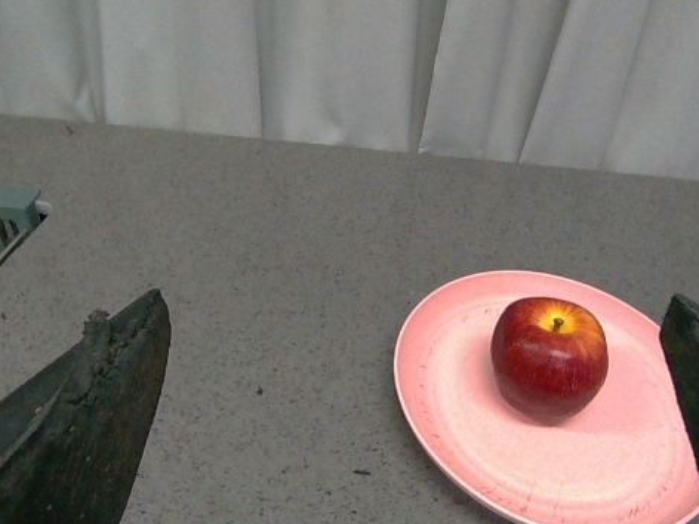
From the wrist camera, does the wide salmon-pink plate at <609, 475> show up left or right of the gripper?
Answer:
right
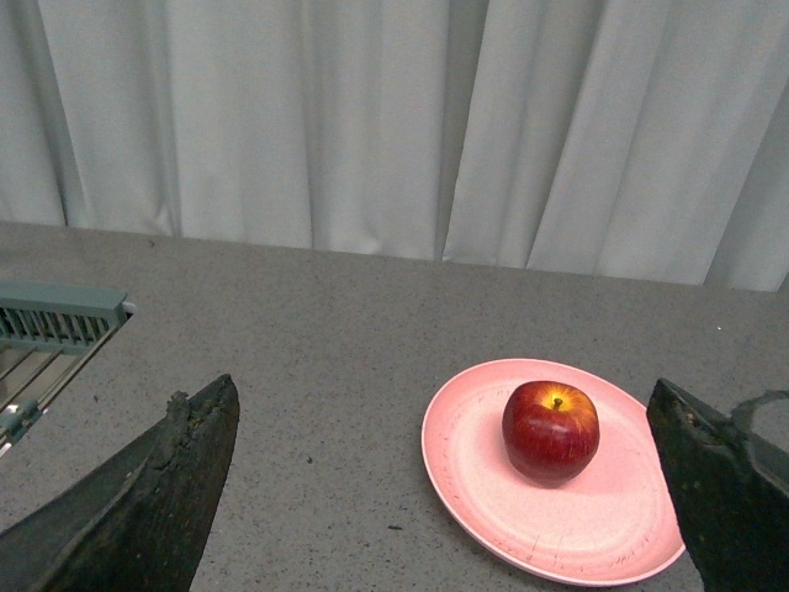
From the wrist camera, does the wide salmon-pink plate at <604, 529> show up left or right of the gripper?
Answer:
right
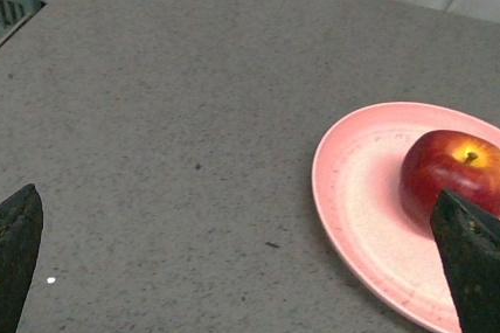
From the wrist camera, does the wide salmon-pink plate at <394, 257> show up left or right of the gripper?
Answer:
right
